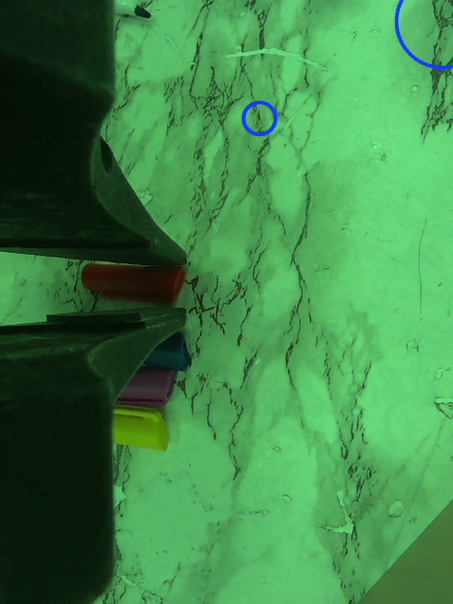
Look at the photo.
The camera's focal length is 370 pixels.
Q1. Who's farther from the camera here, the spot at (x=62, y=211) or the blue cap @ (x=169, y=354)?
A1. The blue cap @ (x=169, y=354)

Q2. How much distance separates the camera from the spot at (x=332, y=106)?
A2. 14.8 cm

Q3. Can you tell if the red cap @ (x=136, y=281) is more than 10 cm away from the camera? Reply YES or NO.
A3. YES

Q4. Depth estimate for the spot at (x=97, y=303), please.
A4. 15.9 cm

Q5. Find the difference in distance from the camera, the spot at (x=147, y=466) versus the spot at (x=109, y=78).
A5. 11.5 cm

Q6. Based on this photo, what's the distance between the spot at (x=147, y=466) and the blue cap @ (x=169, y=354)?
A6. 4.8 cm

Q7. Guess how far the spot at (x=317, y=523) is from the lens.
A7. 13.8 cm

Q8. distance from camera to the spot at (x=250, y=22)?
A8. 15.7 cm

